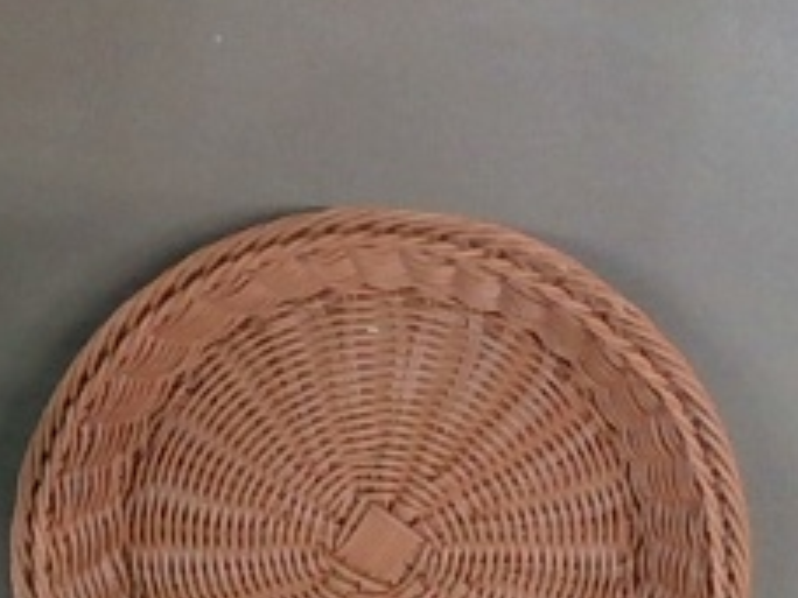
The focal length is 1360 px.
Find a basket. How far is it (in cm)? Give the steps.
Position in the image: (386, 547)
Edge pixels: (15, 559), (747, 559)
Size in pixels = 747 - 15 = 732 px
Real size ~ 28.9 cm
Distance from the camera = focal length * real size / size in pixels = 1360 * 28.9 / 732 = 53.7 cm
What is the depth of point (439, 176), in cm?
56.5
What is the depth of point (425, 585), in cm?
57.7
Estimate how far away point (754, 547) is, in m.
0.584
